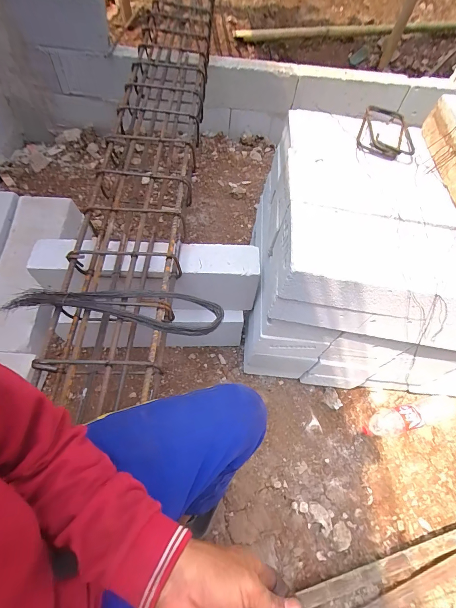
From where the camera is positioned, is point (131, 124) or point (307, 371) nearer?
point (307, 371)

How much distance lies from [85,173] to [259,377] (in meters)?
1.284

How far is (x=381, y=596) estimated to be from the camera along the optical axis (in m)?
0.791

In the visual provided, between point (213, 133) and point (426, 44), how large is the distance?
3.916 feet

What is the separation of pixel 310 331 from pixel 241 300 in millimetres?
238

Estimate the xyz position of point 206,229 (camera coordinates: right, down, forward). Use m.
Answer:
(-0.096, -0.338, 1.418)

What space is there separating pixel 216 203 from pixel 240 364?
0.811 meters

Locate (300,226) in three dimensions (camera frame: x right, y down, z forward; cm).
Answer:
(14.8, -15.7, 63.3)

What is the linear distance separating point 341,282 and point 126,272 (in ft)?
1.665

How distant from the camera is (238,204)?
1.497 m

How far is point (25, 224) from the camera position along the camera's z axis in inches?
46.16

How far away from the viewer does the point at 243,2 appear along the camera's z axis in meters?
1.338

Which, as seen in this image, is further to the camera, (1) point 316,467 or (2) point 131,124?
(2) point 131,124

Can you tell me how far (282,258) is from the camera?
2.191 ft

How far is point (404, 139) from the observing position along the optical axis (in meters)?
0.804

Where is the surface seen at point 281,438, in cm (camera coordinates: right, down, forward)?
(17.5, 43.7, 99.7)

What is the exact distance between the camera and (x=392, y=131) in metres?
0.807

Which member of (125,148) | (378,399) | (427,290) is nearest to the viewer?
(427,290)

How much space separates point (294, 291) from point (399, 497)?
2.647 ft

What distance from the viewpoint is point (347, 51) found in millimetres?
1664

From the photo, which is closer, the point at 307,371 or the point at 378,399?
the point at 307,371

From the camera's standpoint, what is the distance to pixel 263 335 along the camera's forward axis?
2.708ft

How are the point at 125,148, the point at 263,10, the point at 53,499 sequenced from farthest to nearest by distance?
the point at 263,10, the point at 125,148, the point at 53,499
